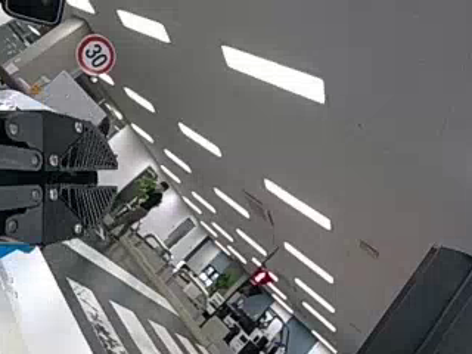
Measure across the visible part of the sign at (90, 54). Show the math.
Physical span ≈ 44.2 cm
Edge pixels: (75, 54), (114, 54)
Span in pixels = 114 − 75 = 39 px
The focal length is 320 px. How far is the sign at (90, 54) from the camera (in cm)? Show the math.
Distance from the camera = focal length × physical span ÷ span in pixels = 320 × 44.2 ÷ 39 = 362.7 cm
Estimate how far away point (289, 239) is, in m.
6.236
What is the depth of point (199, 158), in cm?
660.1
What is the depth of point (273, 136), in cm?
393.8
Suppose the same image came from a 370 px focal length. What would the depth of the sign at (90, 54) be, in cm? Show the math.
Distance from the camera = focal length × physical span ÷ span in pixels = 370 × 44.2 ÷ 39 = 419.3 cm
